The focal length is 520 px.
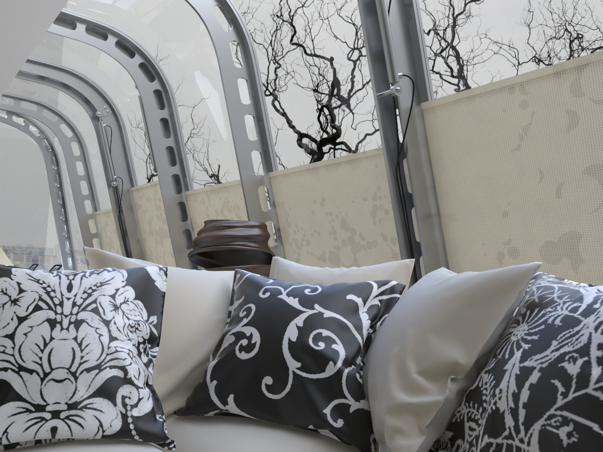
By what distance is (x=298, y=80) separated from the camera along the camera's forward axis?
153 inches

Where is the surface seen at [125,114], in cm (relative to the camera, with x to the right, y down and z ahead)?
(-218, -138, 645)

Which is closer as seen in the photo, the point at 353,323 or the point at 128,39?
the point at 353,323

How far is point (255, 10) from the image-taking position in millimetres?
4030

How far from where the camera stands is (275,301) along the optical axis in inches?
61.0

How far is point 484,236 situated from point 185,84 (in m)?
3.48

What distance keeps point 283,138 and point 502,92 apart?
1.92m

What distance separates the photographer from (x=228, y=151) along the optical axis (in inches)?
190

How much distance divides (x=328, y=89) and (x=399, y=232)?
1257 mm

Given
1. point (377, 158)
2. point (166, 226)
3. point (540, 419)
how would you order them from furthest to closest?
point (166, 226) > point (377, 158) > point (540, 419)

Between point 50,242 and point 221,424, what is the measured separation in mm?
9030

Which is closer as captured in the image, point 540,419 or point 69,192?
point 540,419

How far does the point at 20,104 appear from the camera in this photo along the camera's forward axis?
7.39 metres

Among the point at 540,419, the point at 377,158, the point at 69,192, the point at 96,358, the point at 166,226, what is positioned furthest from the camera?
the point at 69,192

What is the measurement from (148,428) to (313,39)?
3.08 metres

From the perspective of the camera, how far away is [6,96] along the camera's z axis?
7.29 m

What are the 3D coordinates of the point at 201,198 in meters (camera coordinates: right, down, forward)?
(-1.00, -0.28, 5.26)

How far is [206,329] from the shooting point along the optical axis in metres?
1.63

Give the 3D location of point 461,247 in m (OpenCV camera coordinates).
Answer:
(0.92, 0.12, 3.01)

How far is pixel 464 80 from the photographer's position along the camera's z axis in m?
2.86

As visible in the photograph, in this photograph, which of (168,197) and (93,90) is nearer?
(168,197)

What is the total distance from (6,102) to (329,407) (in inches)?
316

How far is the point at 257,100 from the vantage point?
14.1 feet
